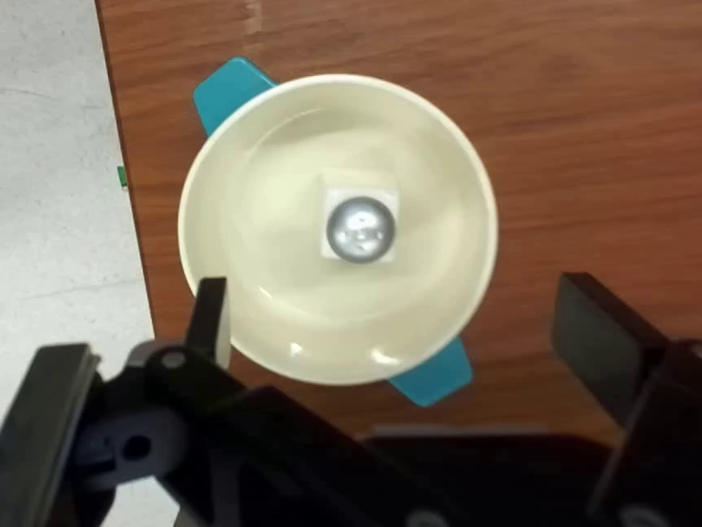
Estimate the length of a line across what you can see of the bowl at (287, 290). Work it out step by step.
Real size ≈ 12.5 cm
Edges: (242, 105), (438, 353)
Size in pixels = √((438 - 242)² + (353 - 105)²) = 316 px
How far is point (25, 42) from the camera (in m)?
1.064
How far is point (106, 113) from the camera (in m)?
1.061
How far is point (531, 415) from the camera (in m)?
0.299
